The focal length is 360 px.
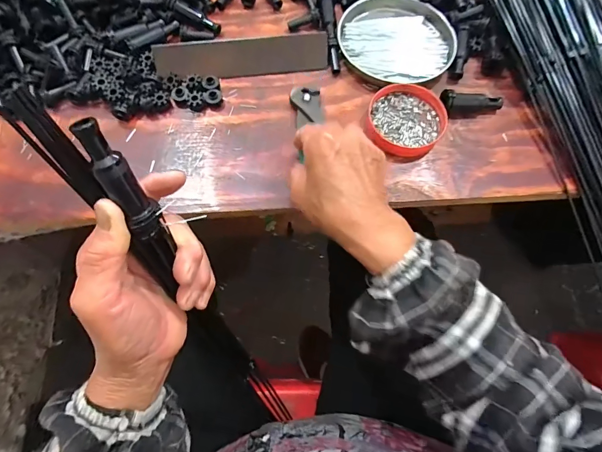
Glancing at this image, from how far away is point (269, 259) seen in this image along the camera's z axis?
1.167 metres

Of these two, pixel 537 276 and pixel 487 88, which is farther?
pixel 537 276

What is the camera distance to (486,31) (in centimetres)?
43.5

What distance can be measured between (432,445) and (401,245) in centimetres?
23.0

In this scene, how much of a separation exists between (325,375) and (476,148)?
0.356 m

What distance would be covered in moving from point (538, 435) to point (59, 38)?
0.567 m

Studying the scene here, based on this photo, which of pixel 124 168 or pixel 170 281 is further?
pixel 170 281

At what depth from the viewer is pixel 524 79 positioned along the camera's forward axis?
40.7 cm

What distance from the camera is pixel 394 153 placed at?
38.1cm

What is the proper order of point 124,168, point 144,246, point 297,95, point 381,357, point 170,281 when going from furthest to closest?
point 381,357 → point 297,95 → point 170,281 → point 144,246 → point 124,168

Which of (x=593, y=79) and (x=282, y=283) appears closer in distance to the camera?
(x=593, y=79)

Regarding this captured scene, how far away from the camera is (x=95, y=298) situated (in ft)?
0.656

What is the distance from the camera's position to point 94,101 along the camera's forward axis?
0.390 m

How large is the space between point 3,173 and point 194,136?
0.184m

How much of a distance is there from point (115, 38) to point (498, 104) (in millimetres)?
431

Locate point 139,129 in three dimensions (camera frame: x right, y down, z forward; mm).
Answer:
(-172, -103, 381)

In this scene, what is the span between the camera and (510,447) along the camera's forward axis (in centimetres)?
23.8

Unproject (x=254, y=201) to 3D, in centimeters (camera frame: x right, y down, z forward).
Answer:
(-4.6, -2.5, 35.7)

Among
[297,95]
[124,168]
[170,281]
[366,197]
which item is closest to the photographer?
[124,168]

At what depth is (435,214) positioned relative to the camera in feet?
3.911

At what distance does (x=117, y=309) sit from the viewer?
20.7 centimetres

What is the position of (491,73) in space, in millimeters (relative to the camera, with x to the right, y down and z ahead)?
(223, -180, 426)

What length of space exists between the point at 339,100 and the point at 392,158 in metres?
0.090
